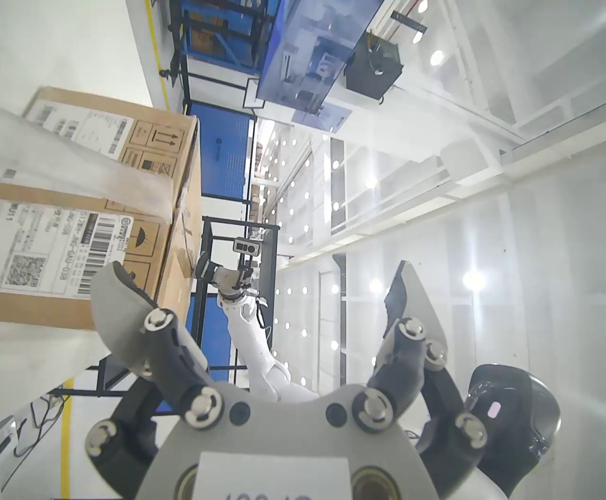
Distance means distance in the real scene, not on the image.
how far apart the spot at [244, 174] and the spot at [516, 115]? 4.96 meters
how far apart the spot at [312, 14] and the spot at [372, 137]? 2.70 meters
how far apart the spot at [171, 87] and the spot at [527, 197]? 6.95 meters
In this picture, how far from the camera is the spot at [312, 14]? 1.84 meters
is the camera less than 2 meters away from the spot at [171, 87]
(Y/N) N
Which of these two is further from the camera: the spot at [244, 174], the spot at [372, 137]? The spot at [372, 137]
